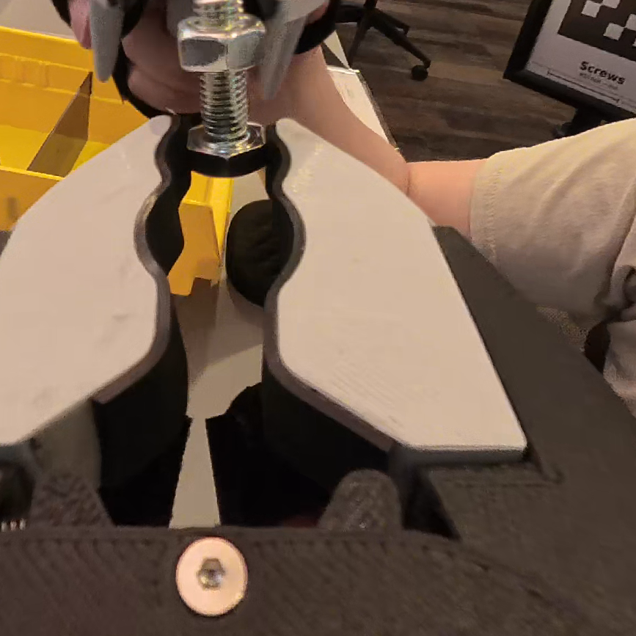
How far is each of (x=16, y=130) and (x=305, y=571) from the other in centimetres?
59.4

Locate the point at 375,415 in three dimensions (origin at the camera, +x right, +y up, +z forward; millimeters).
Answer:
(6, -10, 74)

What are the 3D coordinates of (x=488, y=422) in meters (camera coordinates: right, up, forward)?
(0.018, -0.010, 0.075)

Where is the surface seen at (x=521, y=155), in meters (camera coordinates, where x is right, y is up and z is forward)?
(0.133, 0.111, 0.398)

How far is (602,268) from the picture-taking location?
1.248 feet

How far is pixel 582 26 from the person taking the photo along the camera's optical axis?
0.803 m

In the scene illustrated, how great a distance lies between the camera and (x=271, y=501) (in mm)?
363

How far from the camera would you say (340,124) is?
13.67 inches

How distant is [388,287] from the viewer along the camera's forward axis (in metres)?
0.087

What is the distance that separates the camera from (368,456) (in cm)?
7.2

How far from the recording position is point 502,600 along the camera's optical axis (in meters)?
0.059

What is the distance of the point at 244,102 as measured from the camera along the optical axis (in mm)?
112

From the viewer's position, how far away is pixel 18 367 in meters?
0.072
